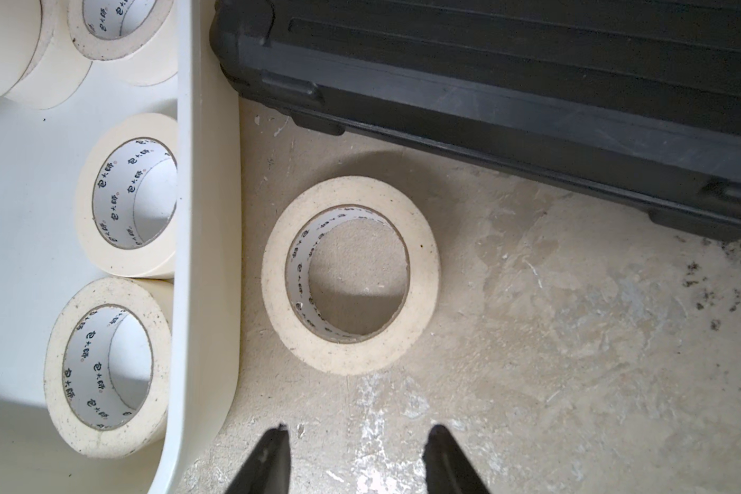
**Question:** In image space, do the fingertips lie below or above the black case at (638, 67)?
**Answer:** The fingertips appear below the black case at (638, 67) in the photo.

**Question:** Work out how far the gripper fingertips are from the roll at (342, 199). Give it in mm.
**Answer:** Distance is 151 mm.

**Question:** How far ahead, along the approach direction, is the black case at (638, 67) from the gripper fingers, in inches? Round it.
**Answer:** 4 in from the fingertips.

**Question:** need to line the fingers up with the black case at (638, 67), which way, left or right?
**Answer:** The answer is right.

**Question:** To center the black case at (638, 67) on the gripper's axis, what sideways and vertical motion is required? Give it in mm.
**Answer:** It's 124 mm right and 83 mm up.

